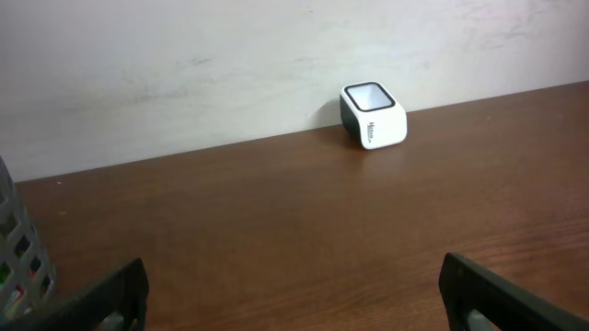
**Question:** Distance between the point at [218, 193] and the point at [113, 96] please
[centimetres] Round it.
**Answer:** 29

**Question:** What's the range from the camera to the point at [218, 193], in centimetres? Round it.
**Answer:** 47

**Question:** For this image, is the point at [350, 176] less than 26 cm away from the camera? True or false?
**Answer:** False

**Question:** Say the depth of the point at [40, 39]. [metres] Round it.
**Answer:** 0.49

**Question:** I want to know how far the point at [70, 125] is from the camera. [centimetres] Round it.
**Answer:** 56

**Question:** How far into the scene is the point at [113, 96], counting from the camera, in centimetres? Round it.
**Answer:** 55

